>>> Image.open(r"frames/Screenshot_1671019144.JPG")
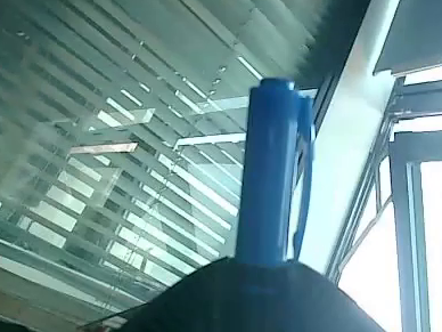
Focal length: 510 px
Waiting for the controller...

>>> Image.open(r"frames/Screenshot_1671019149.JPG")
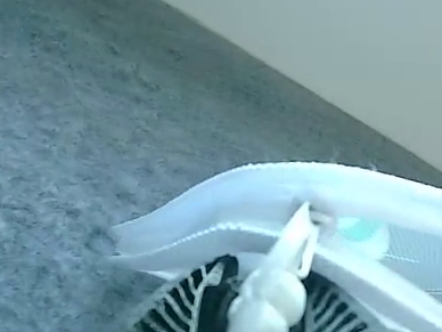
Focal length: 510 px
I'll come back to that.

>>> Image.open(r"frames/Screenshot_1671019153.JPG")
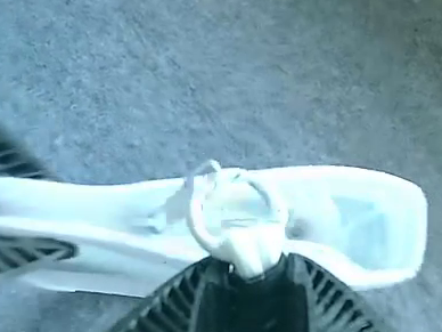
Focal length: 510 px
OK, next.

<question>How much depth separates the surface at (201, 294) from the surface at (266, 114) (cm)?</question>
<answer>27.8</answer>
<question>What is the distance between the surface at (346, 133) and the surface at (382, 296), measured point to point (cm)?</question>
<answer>12.8</answer>
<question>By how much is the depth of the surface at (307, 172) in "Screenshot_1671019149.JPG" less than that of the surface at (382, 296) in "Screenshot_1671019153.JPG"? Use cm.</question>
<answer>22.1</answer>
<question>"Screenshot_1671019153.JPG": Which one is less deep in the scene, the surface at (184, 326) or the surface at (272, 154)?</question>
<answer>surface at (184, 326)</answer>
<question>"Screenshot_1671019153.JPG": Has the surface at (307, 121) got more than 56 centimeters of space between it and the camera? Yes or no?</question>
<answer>No.</answer>
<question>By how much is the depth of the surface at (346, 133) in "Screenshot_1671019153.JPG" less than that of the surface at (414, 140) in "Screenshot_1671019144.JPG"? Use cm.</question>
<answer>38.4</answer>
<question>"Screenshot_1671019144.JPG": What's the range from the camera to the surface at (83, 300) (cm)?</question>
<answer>66.7</answer>
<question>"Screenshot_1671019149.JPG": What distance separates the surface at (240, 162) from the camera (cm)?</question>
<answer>42.7</answer>
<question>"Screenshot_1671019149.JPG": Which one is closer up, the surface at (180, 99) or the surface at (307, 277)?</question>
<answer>surface at (307, 277)</answer>
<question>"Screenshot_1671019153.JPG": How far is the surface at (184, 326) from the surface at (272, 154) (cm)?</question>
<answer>27.8</answer>
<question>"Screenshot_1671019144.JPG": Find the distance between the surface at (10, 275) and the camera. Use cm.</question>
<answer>62.8</answer>
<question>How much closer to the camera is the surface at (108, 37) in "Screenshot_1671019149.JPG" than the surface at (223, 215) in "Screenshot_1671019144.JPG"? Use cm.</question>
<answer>30.6</answer>
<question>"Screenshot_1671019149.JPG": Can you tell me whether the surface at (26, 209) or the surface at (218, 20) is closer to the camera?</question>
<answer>surface at (26, 209)</answer>
